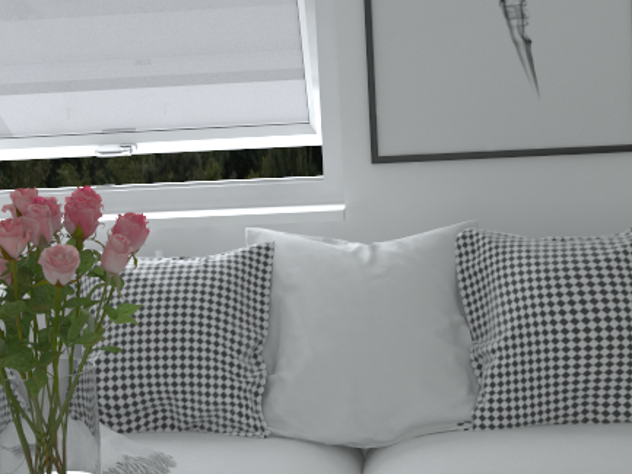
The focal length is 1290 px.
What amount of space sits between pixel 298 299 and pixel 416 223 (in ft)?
1.83

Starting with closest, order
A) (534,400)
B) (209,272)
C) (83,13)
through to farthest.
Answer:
(534,400)
(209,272)
(83,13)

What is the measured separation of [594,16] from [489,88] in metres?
0.33

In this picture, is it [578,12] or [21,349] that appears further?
[578,12]

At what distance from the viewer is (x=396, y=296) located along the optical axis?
304 centimetres

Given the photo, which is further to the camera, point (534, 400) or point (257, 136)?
point (257, 136)

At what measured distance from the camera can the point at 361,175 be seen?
3515mm

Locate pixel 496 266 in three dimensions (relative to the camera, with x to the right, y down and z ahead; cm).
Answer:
(43, 7, 308)

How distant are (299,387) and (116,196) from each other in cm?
101

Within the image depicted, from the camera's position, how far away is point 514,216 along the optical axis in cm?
349

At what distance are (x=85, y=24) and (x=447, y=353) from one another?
5.24 feet

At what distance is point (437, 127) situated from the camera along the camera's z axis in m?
3.47

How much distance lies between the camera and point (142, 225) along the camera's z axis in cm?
207

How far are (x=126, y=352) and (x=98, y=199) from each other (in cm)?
101

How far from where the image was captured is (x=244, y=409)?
9.79ft

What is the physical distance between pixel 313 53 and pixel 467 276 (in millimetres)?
1041

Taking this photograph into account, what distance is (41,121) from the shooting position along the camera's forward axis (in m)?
4.07

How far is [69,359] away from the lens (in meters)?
2.07

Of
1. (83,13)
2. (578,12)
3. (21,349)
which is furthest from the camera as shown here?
(83,13)

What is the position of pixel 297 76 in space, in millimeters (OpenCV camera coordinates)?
(-58, -489, 3934)

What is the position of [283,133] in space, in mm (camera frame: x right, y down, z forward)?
(-100, -323, 4029)

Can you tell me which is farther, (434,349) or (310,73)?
(310,73)

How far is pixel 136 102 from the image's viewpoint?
13.2 feet
